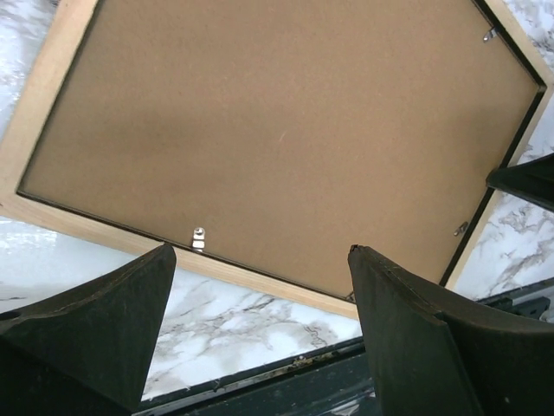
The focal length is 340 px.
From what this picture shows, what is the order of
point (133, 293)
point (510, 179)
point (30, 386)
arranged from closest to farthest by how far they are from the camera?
point (30, 386) → point (133, 293) → point (510, 179)

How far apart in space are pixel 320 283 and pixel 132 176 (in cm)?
19.6

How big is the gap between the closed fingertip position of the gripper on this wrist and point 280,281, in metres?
0.163

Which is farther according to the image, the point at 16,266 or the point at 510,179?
the point at 510,179

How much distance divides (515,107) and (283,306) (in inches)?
13.53

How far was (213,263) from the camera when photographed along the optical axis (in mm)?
272

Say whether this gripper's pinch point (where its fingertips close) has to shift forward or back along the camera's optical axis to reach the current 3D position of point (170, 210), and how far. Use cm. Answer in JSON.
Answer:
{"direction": "forward", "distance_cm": 10.2}

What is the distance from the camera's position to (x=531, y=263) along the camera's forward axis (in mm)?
501

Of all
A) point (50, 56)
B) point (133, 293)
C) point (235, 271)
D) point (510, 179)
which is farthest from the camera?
point (510, 179)

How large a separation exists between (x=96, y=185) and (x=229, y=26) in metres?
0.143

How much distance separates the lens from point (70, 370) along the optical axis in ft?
0.236

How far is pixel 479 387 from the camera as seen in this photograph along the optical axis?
6.2 cm

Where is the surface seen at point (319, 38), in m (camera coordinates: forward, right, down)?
(0.264, 0.032, -0.136)

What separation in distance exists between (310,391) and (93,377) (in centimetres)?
34.0

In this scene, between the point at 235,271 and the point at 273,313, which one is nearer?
the point at 235,271

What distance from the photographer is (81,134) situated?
0.216 m

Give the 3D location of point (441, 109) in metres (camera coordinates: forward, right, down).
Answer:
(0.335, 0.162, -0.102)

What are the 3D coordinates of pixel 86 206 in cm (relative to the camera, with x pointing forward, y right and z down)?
(22.8, -13.0, -0.4)

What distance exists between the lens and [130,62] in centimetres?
21.7

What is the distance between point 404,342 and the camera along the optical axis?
3.56 inches

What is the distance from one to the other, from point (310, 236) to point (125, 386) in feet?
0.736

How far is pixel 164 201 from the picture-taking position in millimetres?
248

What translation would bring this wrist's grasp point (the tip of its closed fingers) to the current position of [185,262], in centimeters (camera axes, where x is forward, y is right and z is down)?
(11.3, -6.6, 2.0)

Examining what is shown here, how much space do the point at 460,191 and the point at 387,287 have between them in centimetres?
32.7

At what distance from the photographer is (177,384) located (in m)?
0.297

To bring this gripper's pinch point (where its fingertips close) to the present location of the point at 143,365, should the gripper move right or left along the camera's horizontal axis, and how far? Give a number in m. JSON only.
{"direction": "left", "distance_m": 0.039}

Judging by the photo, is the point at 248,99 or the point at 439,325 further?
the point at 248,99
